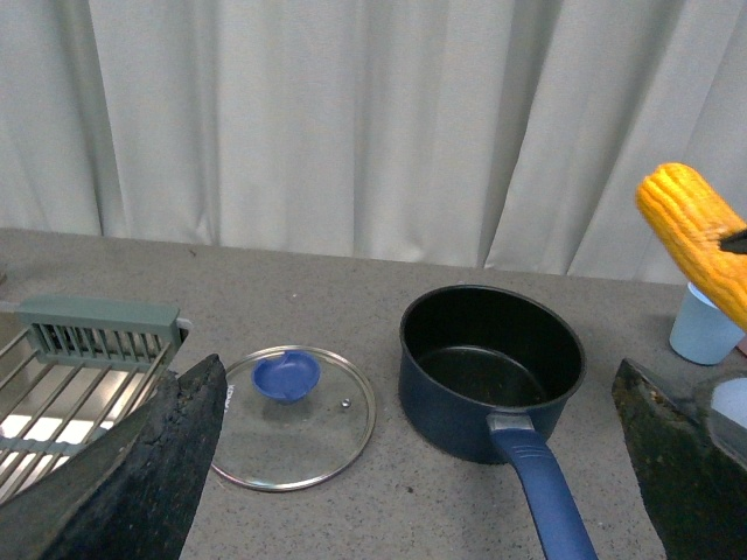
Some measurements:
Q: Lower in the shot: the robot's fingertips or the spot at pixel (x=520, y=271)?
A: the robot's fingertips
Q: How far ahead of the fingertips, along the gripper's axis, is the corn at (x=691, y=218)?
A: 23.0 cm
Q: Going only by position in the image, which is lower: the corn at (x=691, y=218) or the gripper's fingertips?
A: the gripper's fingertips
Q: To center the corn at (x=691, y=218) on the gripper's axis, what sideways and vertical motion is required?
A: right by 21.7 cm; down by 5.5 cm
